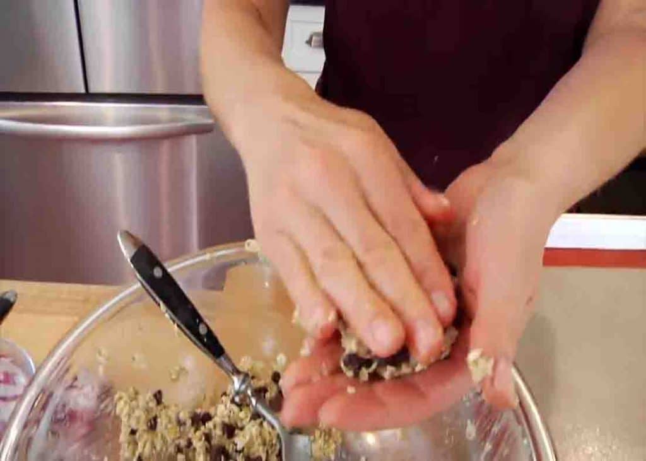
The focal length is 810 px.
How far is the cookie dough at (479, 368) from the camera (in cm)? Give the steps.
Endpoints: (478, 348), (478, 384)
Real size ≈ 2.0 cm
Size in pixels = 384 − 348 = 36 px
Depth = focal length × real size / size in pixels = 810 × 2.0 / 36 = 45.0 cm
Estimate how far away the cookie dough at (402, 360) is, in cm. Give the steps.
Endpoints: (339, 334), (457, 335)
Real size ≈ 7.6 cm
Size in pixels = √((457 − 339)² + (335 − 334)²) = 118 px
Depth = focal length × real size / size in pixels = 810 × 7.6 / 118 = 52.2 cm
